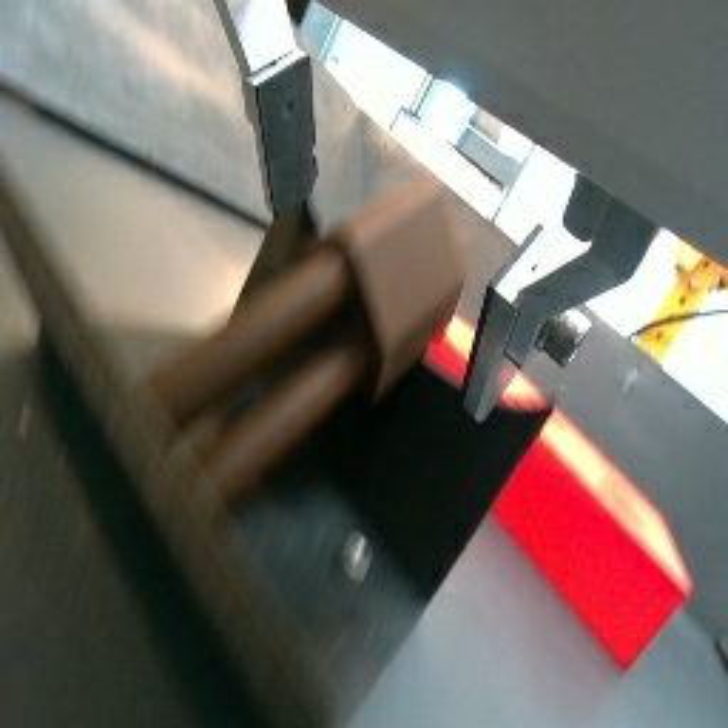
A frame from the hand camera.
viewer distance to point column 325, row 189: 54 cm
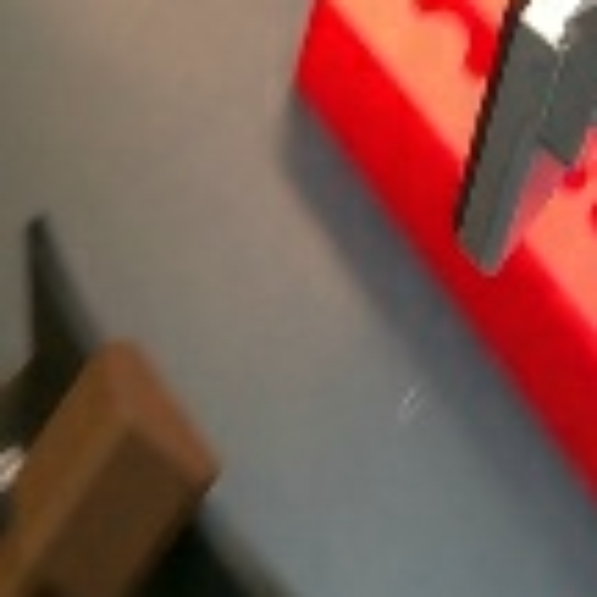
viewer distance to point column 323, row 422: 33 cm
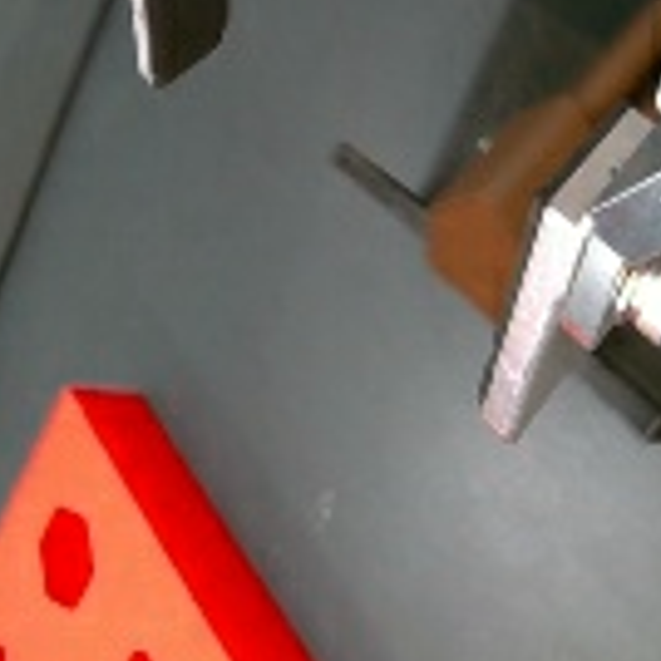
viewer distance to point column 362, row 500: 33 cm
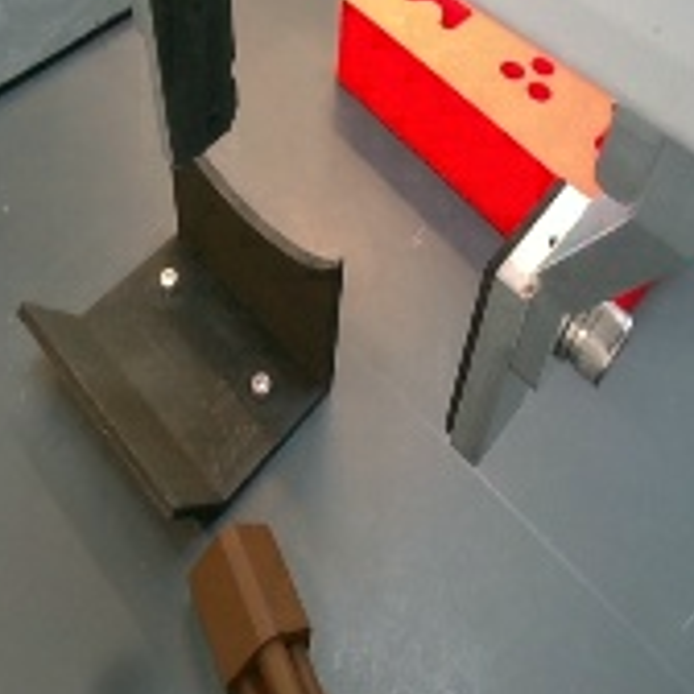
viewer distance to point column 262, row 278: 33 cm
